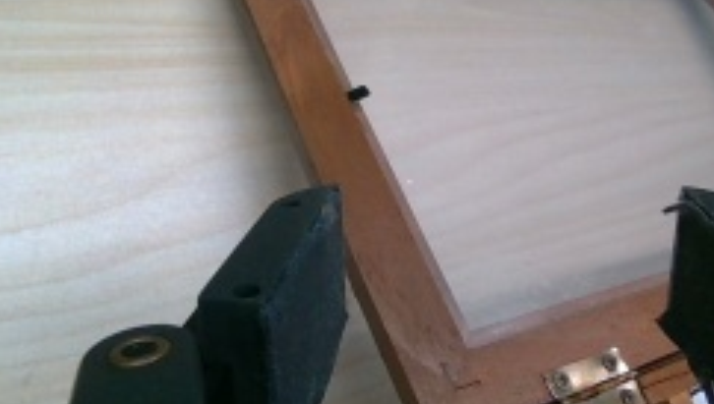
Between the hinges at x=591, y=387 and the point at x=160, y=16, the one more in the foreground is the hinges at x=591, y=387.
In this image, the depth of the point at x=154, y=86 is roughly 20.2 cm.
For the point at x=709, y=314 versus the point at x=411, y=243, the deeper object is the point at x=411, y=243.
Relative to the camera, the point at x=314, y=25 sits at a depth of 19.7 cm.
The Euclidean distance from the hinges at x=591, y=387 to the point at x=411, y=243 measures 5.5 cm.
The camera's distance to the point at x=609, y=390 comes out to 14.4 cm.
